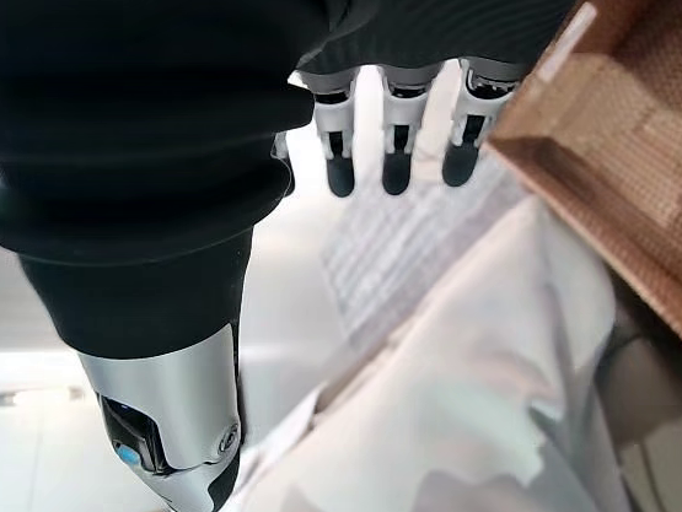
Relative to the camera, the spot at x=546, y=14 sits at a depth of 4 in.
Relative to the camera, the spot at x=207, y=484 sits at a depth of 3 in.
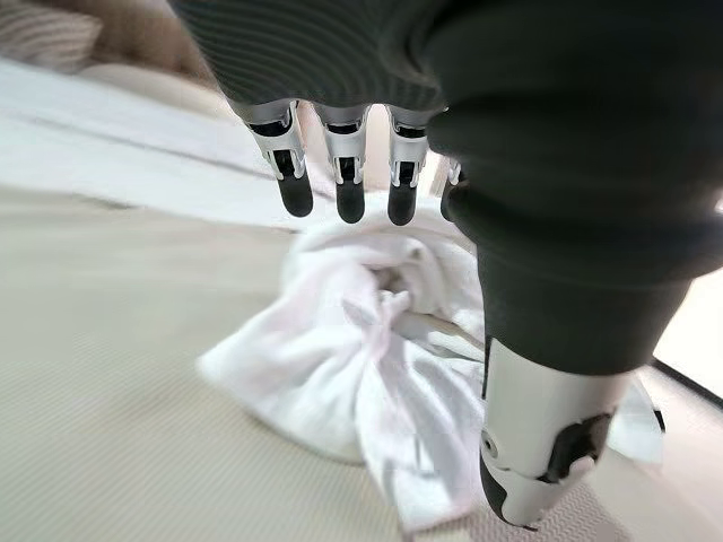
Relative to the camera, the spot at x=418, y=139 sits at a depth of 5 in.
Relative to the camera, the spot at x=454, y=252 sits at a depth of 9 in.
